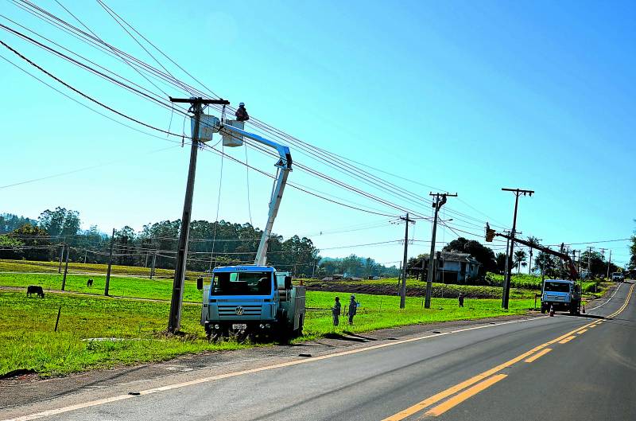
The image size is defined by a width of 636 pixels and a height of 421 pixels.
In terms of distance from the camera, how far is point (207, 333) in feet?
63.4

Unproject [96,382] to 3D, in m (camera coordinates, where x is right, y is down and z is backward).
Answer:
(-3.53, 2.74, -9.53)

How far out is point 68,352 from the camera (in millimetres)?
12820

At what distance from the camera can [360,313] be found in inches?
1722

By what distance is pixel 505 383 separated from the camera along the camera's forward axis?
10742 millimetres

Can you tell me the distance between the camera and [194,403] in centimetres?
787

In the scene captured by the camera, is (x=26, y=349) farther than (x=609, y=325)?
No

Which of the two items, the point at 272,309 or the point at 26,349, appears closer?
the point at 26,349

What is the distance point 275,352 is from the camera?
1488 cm

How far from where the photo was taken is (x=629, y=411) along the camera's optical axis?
887cm

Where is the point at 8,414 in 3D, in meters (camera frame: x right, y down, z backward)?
(-3.66, 2.41, -7.06)

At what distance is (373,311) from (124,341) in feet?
106

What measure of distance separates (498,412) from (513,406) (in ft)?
2.08

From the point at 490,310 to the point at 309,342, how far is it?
37712 mm

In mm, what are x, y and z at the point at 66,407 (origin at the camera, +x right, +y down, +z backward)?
(-3137, 2458, -7445)

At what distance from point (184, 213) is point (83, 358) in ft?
35.6

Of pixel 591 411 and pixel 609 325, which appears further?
pixel 609 325

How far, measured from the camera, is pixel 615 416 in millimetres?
8406

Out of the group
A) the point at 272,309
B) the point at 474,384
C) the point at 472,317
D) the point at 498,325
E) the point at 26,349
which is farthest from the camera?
the point at 472,317

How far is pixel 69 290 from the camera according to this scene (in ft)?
207

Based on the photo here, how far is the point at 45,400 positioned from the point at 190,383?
2.28 metres

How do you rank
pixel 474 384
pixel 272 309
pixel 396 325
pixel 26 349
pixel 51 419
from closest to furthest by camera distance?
pixel 51 419
pixel 474 384
pixel 26 349
pixel 272 309
pixel 396 325

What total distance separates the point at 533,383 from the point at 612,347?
10.5 m
